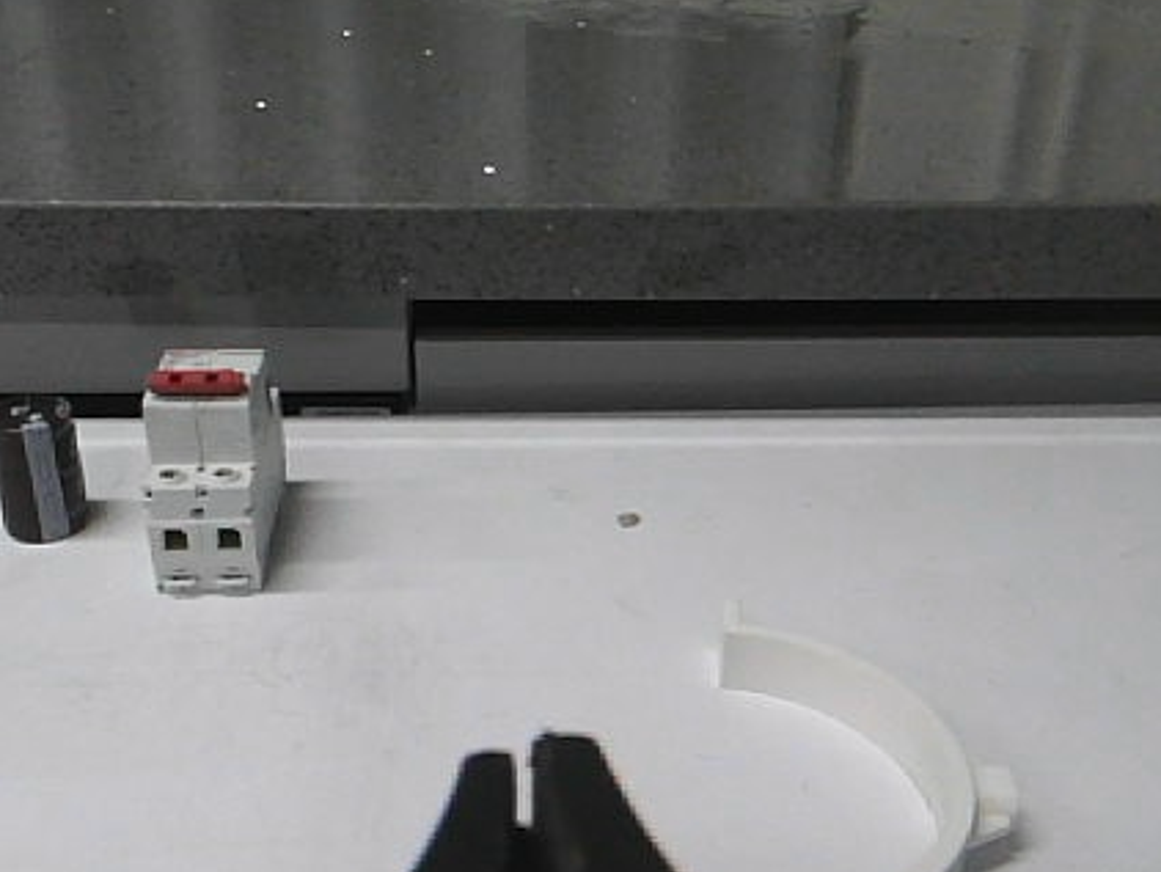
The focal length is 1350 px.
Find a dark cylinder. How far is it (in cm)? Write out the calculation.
Position in the image: (34, 471)
Edges: (22, 398), (53, 543)
Apparent size = sqrt((53 - 22)**2 + (543 - 398)**2) = 148 px
Real size ~ 5.3 cm
Distance = focal length * real size / apparent size = 1350 * 5.3 / 148 = 48.3 cm
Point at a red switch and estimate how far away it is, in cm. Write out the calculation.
Position in the image: (210, 474)
Edges: (211, 350), (219, 592)
Apparent size = sqrt((219 - 211)**2 + (592 - 350)**2) = 242 px
Real size ~ 8.2 cm
Distance = focal length * real size / apparent size = 1350 * 8.2 / 242 = 45.7 cm
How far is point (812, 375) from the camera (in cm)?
58.0
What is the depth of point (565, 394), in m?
0.583
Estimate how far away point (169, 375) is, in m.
0.448
